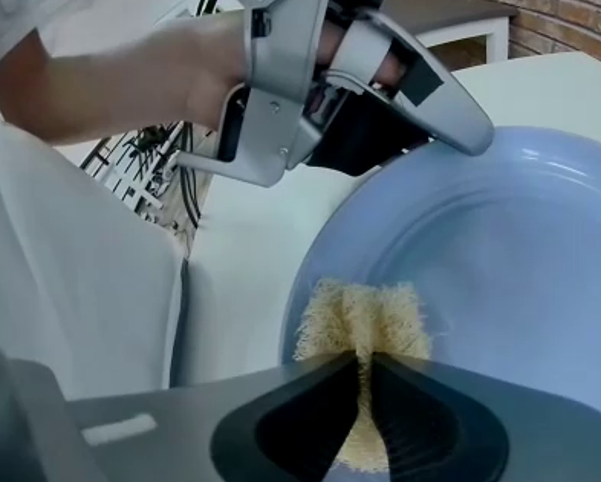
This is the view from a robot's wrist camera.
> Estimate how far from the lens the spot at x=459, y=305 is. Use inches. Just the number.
4.2
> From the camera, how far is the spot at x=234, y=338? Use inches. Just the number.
7.2
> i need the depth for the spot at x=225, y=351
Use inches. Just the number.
7.2
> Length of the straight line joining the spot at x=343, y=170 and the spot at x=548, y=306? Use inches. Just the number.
6.3
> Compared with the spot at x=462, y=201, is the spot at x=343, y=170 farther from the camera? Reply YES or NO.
YES
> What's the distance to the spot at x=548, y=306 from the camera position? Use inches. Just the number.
2.9
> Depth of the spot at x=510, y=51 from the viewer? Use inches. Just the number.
14.9
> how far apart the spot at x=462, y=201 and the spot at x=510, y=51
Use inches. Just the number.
30.9
